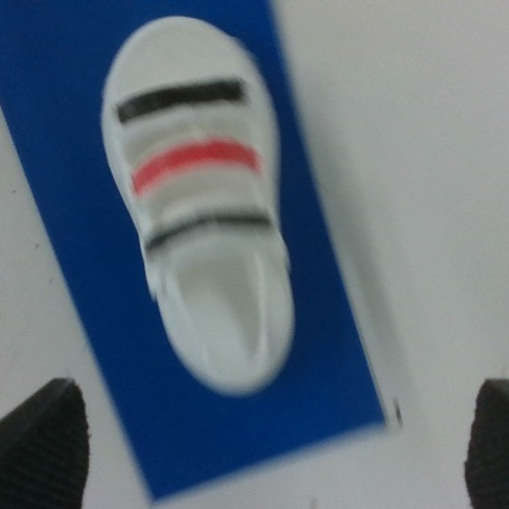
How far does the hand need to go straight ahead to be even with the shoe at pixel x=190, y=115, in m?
0.088

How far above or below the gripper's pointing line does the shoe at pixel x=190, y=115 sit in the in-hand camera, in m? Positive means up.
0.046

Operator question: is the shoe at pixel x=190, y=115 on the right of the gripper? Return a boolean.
false

